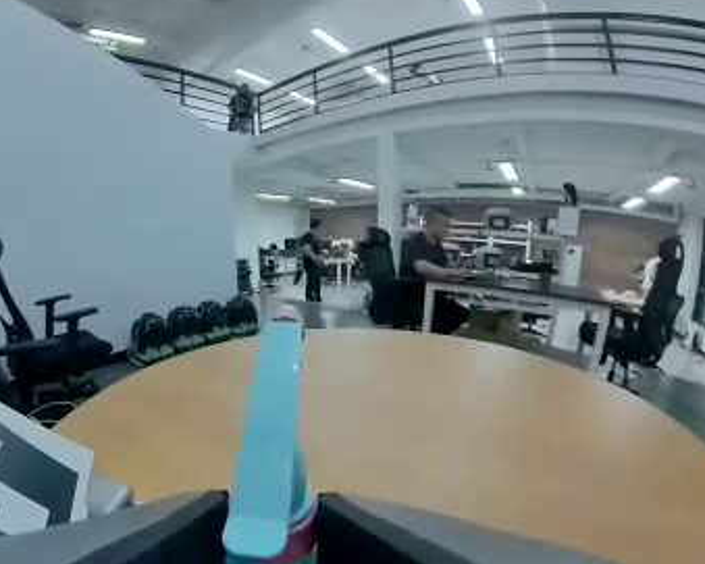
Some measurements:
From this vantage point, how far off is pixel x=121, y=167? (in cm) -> 213.3 cm
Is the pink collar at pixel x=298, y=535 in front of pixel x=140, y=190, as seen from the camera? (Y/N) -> Y
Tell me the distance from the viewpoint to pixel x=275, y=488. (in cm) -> 7.9 cm
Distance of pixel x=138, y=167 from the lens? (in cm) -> 227.8 cm
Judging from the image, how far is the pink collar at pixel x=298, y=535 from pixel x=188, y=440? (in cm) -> 31.5 cm
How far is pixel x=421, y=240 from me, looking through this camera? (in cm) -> 272.6 cm
